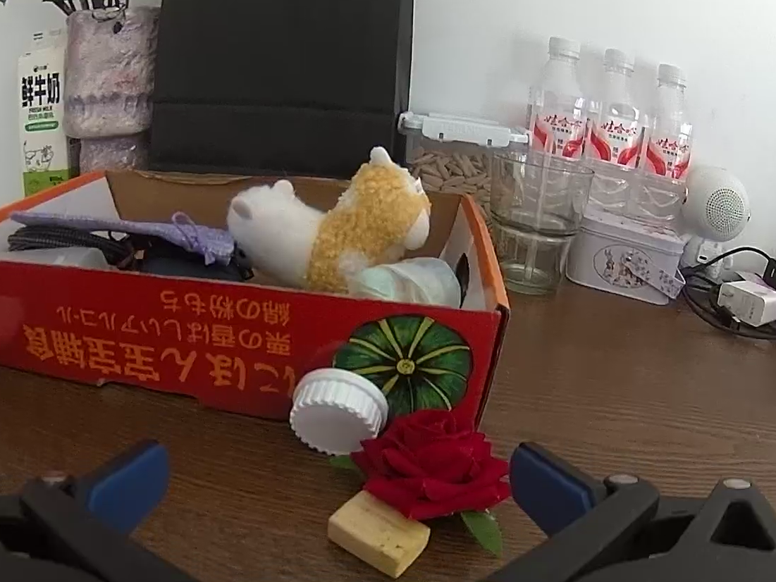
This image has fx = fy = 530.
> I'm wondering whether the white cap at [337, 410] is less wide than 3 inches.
Yes.
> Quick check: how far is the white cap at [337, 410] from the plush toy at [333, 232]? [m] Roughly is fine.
Straight line: 0.15 meters.
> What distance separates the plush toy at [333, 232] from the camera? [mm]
327 millimeters, roughly.
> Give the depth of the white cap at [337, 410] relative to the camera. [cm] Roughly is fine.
Maybe 21 centimeters.
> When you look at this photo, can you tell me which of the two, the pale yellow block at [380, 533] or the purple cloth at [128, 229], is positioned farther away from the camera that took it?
The purple cloth, it's more distant.
